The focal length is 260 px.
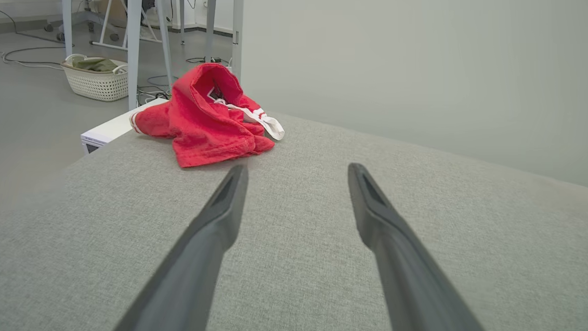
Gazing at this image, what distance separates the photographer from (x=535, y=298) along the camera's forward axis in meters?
0.237

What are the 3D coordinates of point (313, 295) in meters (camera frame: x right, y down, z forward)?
(0.016, 0.108, 0.215)

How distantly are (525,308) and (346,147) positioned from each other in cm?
27.7

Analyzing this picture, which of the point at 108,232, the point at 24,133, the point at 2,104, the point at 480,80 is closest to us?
the point at 108,232

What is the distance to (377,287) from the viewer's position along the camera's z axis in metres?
0.227

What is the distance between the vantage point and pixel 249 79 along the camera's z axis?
749mm

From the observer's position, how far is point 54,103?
1.096m

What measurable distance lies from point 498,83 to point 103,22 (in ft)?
8.284

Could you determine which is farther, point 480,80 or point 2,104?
point 2,104

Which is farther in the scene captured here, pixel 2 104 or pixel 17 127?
pixel 2 104

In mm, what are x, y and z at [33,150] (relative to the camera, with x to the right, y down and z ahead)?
(-902, -52, 819)

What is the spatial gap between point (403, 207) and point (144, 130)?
36.6cm

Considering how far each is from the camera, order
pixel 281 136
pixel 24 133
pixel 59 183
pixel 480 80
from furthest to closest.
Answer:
1. pixel 24 133
2. pixel 480 80
3. pixel 281 136
4. pixel 59 183

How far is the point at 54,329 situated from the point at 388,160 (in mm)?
412

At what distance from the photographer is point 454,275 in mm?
246

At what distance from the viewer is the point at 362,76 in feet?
2.148

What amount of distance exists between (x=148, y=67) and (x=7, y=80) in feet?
2.370

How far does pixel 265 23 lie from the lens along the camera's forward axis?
65.0 centimetres

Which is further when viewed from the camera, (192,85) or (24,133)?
(24,133)

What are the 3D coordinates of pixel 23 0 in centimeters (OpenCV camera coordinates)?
(-221.1, -134.8, 182.5)

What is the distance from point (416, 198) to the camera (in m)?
0.330

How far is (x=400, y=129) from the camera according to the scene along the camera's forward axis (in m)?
0.700

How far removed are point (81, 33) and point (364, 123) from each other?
2.696m
